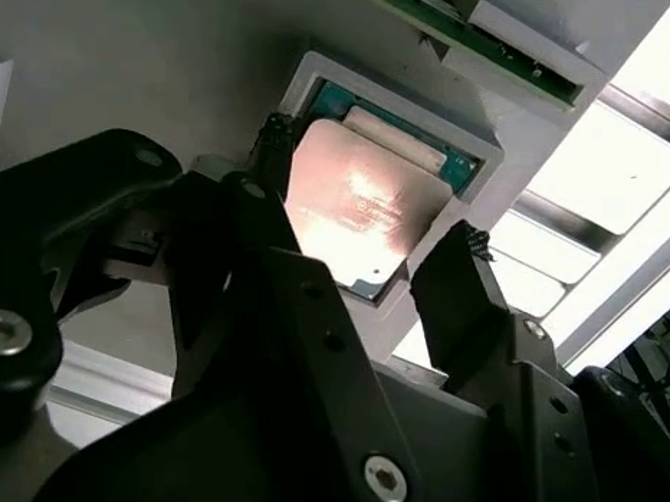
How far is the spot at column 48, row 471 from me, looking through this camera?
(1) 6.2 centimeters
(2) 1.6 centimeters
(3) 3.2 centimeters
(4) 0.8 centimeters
1

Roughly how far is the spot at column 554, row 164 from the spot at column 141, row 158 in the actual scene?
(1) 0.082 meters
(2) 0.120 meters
2

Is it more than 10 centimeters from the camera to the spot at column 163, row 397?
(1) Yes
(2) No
1

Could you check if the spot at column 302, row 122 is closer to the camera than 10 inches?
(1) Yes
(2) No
1

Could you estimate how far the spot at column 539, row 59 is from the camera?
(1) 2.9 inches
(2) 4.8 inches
2

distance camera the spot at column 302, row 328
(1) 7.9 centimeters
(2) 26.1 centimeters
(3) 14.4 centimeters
1

